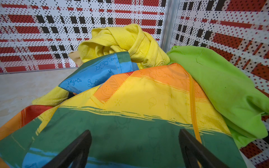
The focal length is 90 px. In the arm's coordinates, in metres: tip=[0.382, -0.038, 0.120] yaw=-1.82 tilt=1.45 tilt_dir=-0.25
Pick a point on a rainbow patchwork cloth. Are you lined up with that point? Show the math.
Rainbow patchwork cloth: at (131, 101)
Where the gripper would land if it went straight down: (133, 150)
Offset right in the picture ≈ -0.006 m
Offset up in the picture ≈ 0.050 m
Picture right, in the arm's axes = (cos(yaw), sin(yaw)) = (cos(-1.82), sin(-1.82)) = (-0.247, -0.969)
Picture up, in the arm's axes = (-sin(yaw), cos(yaw)) = (0.969, -0.247)
Move = offset right × picture right + offset up × picture up = -0.006 × (-0.247, -0.969) + 0.050 × (0.969, -0.247) = (0.050, -0.007) m
Goal = tip + move = (0.382, -0.038) + (0.050, -0.007) = (0.432, -0.045) m
Distance to move = √(0.050² + (-0.007)²) = 0.050 m
Lined up (within 0.02 m)? 0.050 ≥ 0.02, so no
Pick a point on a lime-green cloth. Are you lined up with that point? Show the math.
Lime-green cloth: at (218, 75)
Where the gripper would land if it went straight down: (133, 150)
Offset right in the picture ≈ 0.158 m
Offset up in the picture ≈ 0.104 m
Picture right, in the arm's axes = (cos(yaw), sin(yaw)) = (cos(-1.82), sin(-1.82)) = (-0.247, -0.969)
Picture up, in the arm's axes = (-sin(yaw), cos(yaw)) = (0.969, -0.247)
Move = offset right × picture right + offset up × picture up = 0.158 × (-0.247, -0.969) + 0.104 × (0.969, -0.247) = (0.062, -0.179) m
Goal = tip + move = (0.382, -0.038) + (0.062, -0.179) = (0.444, -0.217) m
Distance to move = √(0.062² + (-0.179)²) = 0.189 m
Lined up (within 0.02 m)? 0.189 ≥ 0.02, so no
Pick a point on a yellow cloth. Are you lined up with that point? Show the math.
Yellow cloth: at (123, 42)
Where the gripper would land if it went straight down: (133, 150)
Offset right in the picture ≈ -0.030 m
Offset up in the picture ≈ 0.191 m
Picture right, in the arm's axes = (cos(yaw), sin(yaw)) = (cos(-1.82), sin(-1.82)) = (-0.247, -0.969)
Picture up, in the arm's axes = (-sin(yaw), cos(yaw)) = (0.969, -0.247)
Move = offset right × picture right + offset up × picture up = -0.030 × (-0.247, -0.969) + 0.191 × (0.969, -0.247) = (0.192, -0.018) m
Goal = tip + move = (0.382, -0.038) + (0.192, -0.018) = (0.574, -0.056) m
Distance to move = √(0.192² + (-0.018)²) = 0.193 m
Lined up (within 0.02 m)? 0.193 ≥ 0.02, so no
